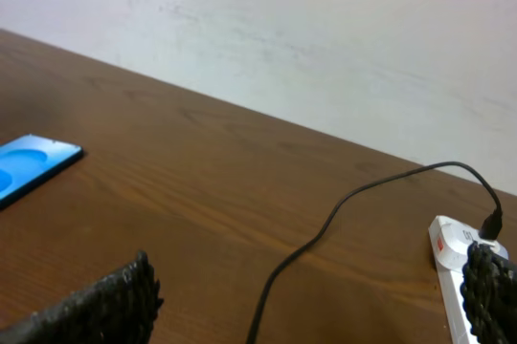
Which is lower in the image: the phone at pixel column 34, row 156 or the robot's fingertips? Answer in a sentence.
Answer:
The robot's fingertips are lower in the image.
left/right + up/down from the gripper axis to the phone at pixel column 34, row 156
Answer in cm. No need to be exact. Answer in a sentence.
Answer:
Move 31 cm to the left and 6 cm down.
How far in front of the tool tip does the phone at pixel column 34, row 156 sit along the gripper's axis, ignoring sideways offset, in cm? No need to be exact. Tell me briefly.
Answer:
About 25 cm.
